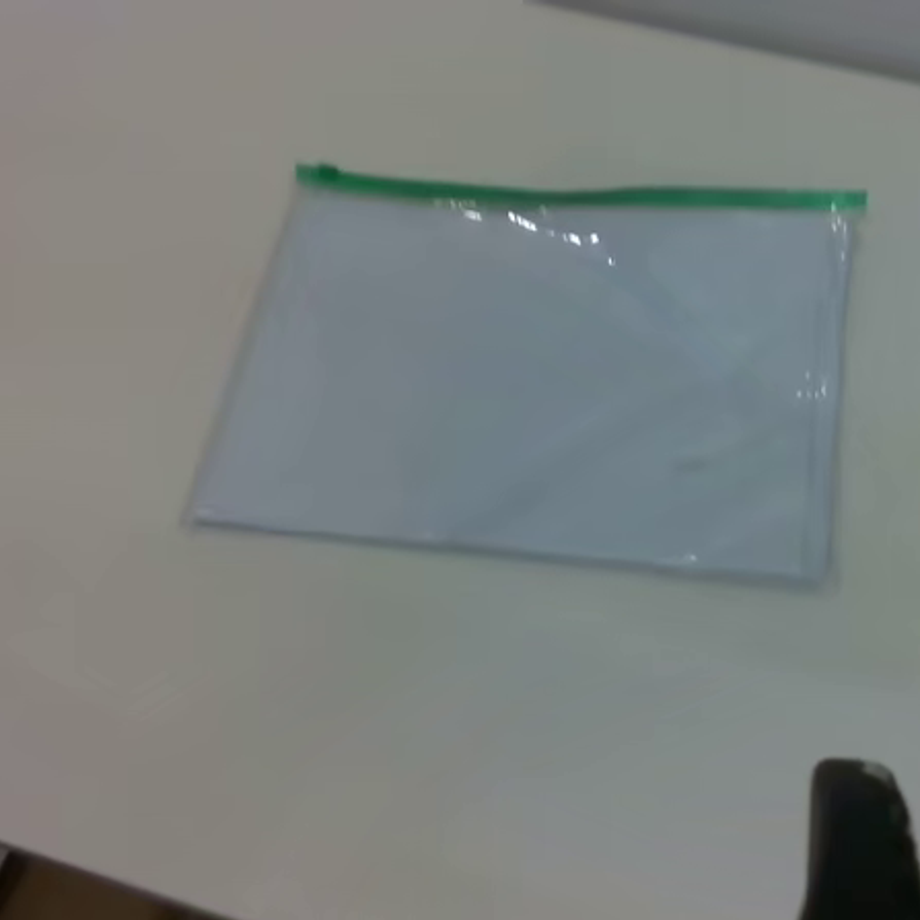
Can I get the width of the whole bag? Tell me briefly.
Answer:
I'd say 31.7 cm.
How far is the whole bag from me, looking through this camera? Tell me briefly.
Answer:
Approximately 66.0 cm.
